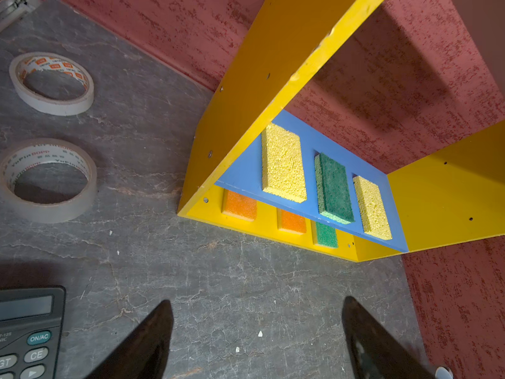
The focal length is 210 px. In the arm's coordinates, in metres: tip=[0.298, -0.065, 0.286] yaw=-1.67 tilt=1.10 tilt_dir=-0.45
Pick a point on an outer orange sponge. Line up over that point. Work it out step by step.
Outer orange sponge: at (240, 207)
Going straight down, the gripper lands at: (143, 318)
Gap right in the image ≈ 0.126 m
Gap up in the image ≈ 0.175 m
Image right, in the arm's axes = (cos(yaw), sin(yaw)) = (cos(-1.67), sin(-1.67)) = (-0.099, -0.995)
Image up, in the arm's axes = (-sin(yaw), cos(yaw)) = (0.995, -0.099)
Move = gap right · image right + gap up · image up = 0.126 · (-0.099, -0.995) + 0.175 · (0.995, -0.099) = (0.162, -0.143) m
New position = tip + move = (0.298, -0.065) + (0.162, -0.143) = (0.460, -0.208) m
Distance to move = √(0.162² + (-0.143)²) = 0.216 m
Lined up before the move (within 0.02 m)? 0.216 ≥ 0.02, so no
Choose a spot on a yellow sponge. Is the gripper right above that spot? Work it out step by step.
Yellow sponge: at (284, 183)
Going straight down, the gripper lands at: (143, 318)
Gap right in the image ≈ 0.129 m
Gap up in the image ≈ 0.163 m
Image right, in the arm's axes = (cos(yaw), sin(yaw)) = (cos(-1.67), sin(-1.67)) = (-0.099, -0.995)
Image up, in the arm's axes = (-sin(yaw), cos(yaw)) = (0.995, -0.099)
Move = gap right · image right + gap up · image up = 0.129 · (-0.099, -0.995) + 0.163 · (0.995, -0.099) = (0.149, -0.144) m
New position = tip + move = (0.298, -0.065) + (0.149, -0.144) = (0.447, -0.209) m
Distance to move = √(0.149² + (-0.144)²) = 0.207 m
Lined up (within 0.02 m)? 0.207 ≥ 0.02, so no
